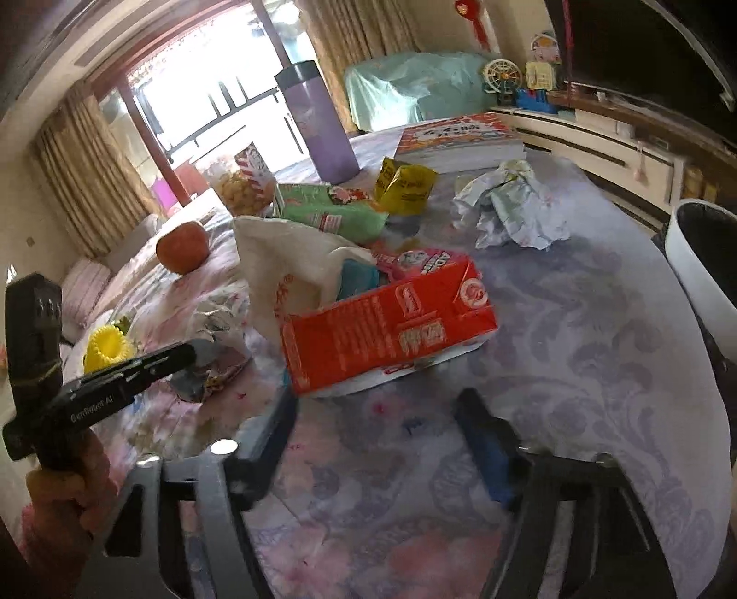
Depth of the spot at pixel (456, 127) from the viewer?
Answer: Around 33.5 cm.
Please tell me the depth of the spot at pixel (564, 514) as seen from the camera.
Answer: Approximately 7.0 cm.
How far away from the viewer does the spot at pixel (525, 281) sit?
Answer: I'd estimate 15.2 cm.
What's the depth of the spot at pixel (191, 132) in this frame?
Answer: I'd estimate 221.0 cm.
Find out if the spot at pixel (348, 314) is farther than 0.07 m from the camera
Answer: Yes.
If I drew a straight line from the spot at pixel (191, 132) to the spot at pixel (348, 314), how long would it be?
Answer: Close to 359.4 cm.
